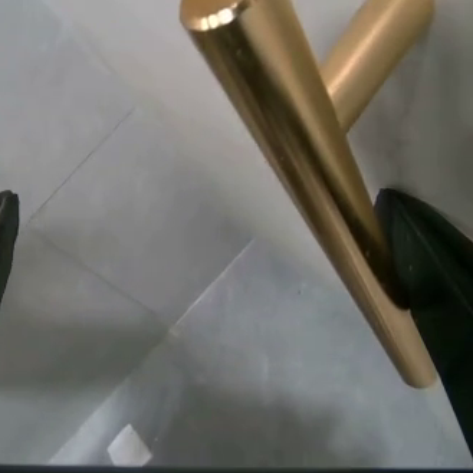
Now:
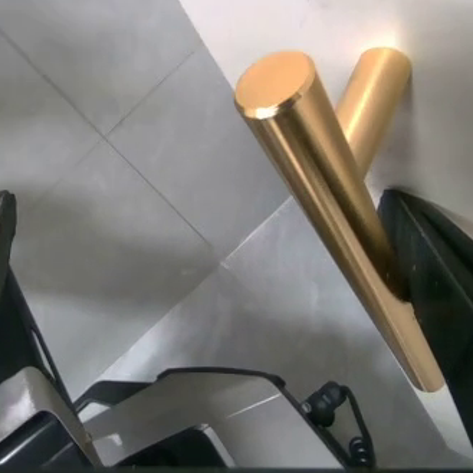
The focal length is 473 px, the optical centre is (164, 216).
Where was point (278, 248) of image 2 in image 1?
[226, 312]
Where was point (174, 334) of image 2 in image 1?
[124, 411]
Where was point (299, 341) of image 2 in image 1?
[252, 417]
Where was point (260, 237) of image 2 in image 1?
[208, 301]
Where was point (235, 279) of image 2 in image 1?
[184, 348]
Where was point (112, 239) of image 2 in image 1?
[46, 322]
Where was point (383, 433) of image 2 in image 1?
out of view
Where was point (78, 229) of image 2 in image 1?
[6, 316]
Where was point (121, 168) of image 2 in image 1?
[47, 250]
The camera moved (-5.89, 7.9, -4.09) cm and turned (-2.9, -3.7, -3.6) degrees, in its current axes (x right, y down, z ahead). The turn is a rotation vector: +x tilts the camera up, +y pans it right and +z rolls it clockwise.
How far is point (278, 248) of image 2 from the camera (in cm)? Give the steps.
In image 1: (226, 312)
Lens distortion: small
Without the rotation = (226, 312) rotated by (2.9, 3.7, 3.6) degrees = (251, 293)
Shift in y = 293 - 248 = 45 px
Pixels from centre = 293 - 216 = 77 px
Depth = (focal length * move down - pixels from centre * move ahead) / shift = (473 * 7.9 - 77 * (-4.09)) / 45 = (3736.7 - (-314.93)) / 45 = 4051.63 / 45 = 90.0 cm
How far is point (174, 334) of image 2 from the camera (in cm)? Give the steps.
In image 1: (124, 411)
Lens distortion: small
Without the rotation = (124, 411) rotated by (2.9, 3.7, 3.6) degrees = (144, 381)
Shift in y = 381 - 334 = 47 px
Pixels from centre = 381 - 216 = 165 px
Depth = (focal length * move down - pixels from centre * move ahead) / shift = (473 * 7.9 - 165 * (-4.09)) / 47 = (3736.7 - (-674.85)) / 47 = 4411.55 / 47 = 93.9 cm
